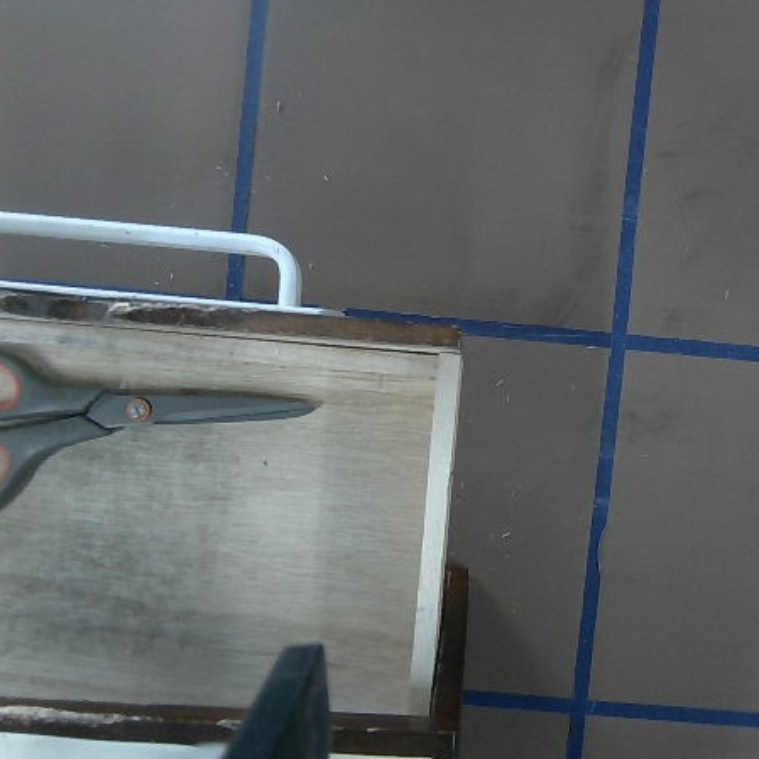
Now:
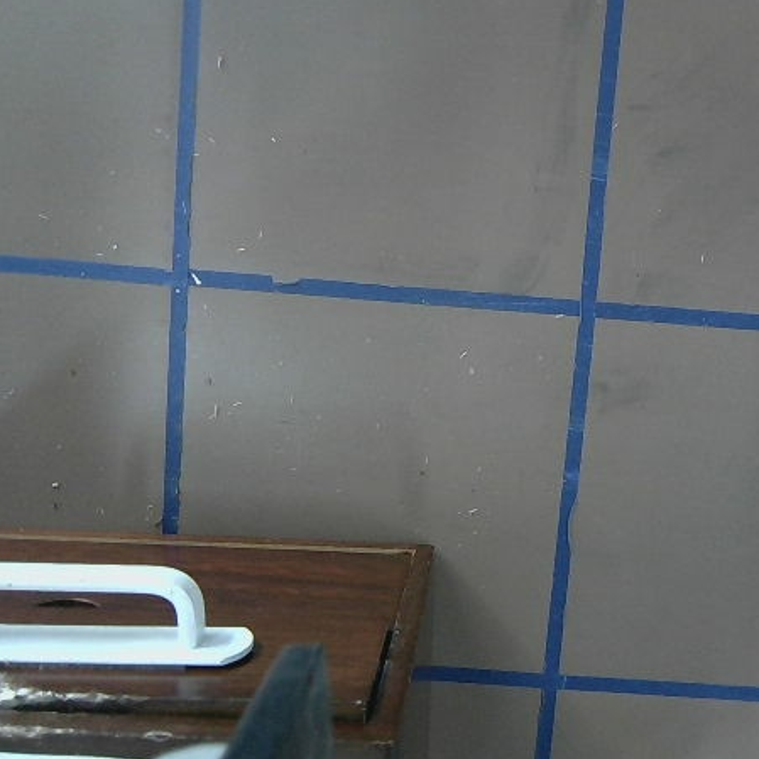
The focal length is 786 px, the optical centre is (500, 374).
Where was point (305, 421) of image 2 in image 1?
hidden
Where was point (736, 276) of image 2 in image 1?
[758, 312]
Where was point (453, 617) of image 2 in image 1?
[485, 641]
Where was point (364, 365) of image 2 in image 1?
hidden
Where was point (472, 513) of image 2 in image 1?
[505, 536]
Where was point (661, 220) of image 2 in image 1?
[688, 259]
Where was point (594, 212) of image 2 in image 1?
[625, 250]
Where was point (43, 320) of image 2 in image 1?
hidden
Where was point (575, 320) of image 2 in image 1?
[606, 351]
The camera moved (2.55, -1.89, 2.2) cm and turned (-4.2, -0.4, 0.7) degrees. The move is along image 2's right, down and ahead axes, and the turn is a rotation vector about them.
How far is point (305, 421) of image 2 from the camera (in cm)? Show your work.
Match in image 1: hidden, so can't triangulate
Depth by eye ≈ 48.1 cm
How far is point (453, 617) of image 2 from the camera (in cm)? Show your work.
Match in image 1: (485, 641)
Lens distortion: small
Corrected for the turn = (485, 641) rotated by (4.2, 0.4, -0.7) degrees = (494, 578)
Parallax in x = 494 - 453 = 41 px
Pixels from centre = 494 - 500 = -6 px
Depth = (focal length * move right - pixels from centre * move ahead) / parallax = (786 * 2.55 - (-6) * 2.2) / 41 = (2004.3 - (-13.2)) / 41 = 2017.5 / 41 = 49.2 cm
